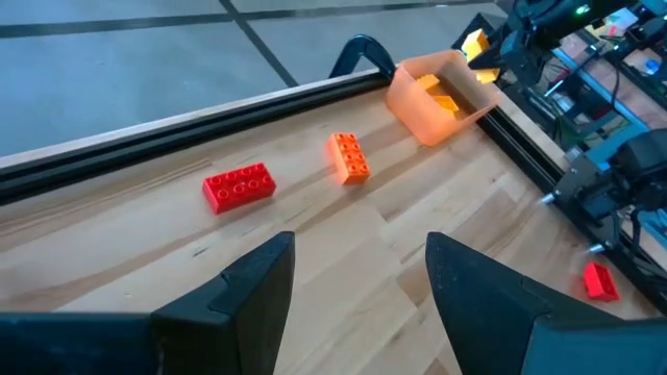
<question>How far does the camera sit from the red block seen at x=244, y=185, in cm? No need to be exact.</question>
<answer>33 centimeters</answer>
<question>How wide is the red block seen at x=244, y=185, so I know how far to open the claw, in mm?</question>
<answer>35 millimeters</answer>
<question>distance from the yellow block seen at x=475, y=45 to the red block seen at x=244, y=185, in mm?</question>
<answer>371 millimeters</answer>
